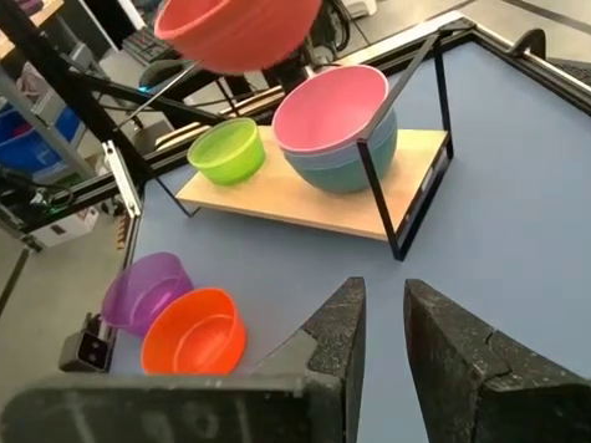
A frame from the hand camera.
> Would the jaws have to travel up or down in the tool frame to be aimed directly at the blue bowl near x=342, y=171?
Down
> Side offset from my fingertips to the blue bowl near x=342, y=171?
Left by 0.018 metres
